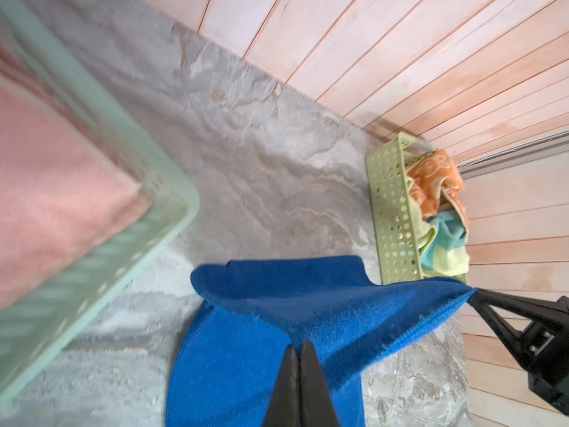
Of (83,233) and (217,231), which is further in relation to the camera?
(217,231)

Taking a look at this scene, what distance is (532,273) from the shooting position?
569 millimetres

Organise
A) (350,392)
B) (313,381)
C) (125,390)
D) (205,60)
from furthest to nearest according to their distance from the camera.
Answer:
(350,392) → (205,60) → (125,390) → (313,381)

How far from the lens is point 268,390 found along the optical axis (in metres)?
0.283

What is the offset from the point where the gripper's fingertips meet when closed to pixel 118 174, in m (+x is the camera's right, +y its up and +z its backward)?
(-0.135, 0.082, -0.106)

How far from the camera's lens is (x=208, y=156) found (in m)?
0.302

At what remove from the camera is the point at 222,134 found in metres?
0.318

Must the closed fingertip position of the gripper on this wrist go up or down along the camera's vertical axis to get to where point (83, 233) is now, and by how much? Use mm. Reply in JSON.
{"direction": "up", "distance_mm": 38}

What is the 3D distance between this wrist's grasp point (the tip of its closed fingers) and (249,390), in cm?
22.9

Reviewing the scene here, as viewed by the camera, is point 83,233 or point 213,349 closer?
point 83,233

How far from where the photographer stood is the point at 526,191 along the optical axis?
59.4 cm

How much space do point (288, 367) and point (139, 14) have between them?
370mm

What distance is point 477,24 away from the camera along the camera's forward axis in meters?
0.315

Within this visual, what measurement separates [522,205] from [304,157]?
25.31 inches

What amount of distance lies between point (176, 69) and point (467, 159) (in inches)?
30.14

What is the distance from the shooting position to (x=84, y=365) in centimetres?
20.7

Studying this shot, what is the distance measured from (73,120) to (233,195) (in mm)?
157

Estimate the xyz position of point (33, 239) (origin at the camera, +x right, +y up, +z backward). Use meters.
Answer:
(-0.180, -0.017, -0.185)

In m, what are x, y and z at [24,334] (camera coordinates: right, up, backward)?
(-0.192, -0.084, -0.188)

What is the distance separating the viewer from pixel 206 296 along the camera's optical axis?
0.253 metres

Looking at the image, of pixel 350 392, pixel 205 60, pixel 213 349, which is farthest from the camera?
pixel 350 392

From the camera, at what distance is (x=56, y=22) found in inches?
9.56

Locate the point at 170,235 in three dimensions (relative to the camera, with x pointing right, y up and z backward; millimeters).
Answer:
(-84, -15, -183)

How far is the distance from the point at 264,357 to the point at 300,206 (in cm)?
19.7

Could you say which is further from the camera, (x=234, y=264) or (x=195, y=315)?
(x=234, y=264)

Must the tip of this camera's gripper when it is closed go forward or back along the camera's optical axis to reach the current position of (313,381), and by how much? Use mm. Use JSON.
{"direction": "back", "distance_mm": 22}

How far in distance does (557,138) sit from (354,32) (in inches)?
24.11
